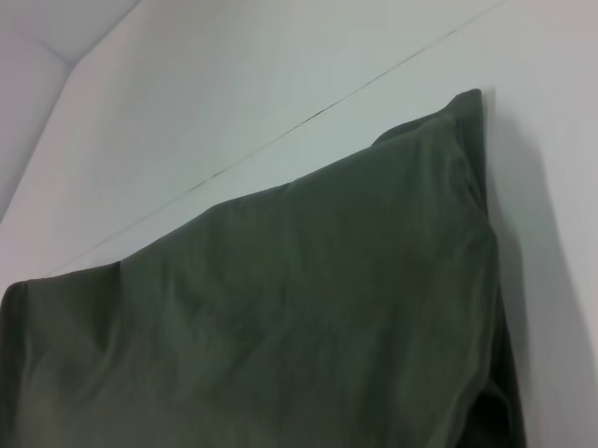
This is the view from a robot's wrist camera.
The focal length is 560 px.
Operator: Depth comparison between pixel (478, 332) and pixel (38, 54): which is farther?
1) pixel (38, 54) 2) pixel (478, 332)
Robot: 1
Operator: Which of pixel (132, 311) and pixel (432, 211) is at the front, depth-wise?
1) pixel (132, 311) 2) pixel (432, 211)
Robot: 2
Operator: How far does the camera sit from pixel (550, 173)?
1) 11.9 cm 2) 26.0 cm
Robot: 2
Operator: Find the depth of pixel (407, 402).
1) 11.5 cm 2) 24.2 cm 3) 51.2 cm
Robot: 2
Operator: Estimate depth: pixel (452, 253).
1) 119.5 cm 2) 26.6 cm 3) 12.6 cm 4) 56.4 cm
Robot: 2
